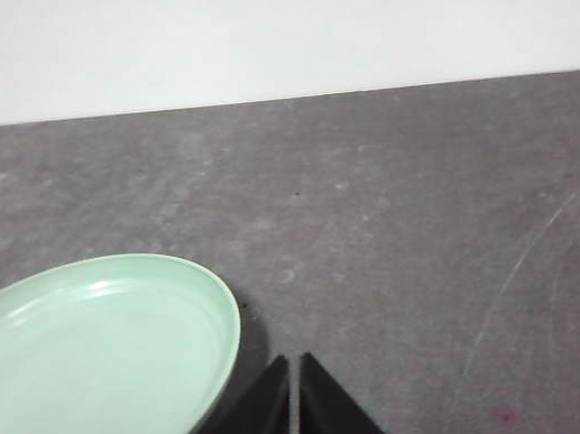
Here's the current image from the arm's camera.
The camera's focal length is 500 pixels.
Which sideways error, left or right from the camera's view, does the faint scratch at 513,270 have when the gripper is the reference?
=> right
To push the green plate at 68,375 off the nearer of the photo's left and right edges, which side of it do I poke, left or right?
=> right
If you covered the half of the photo that does show the faint scratch at 513,270, which half would stay visible, right or left?
=> left
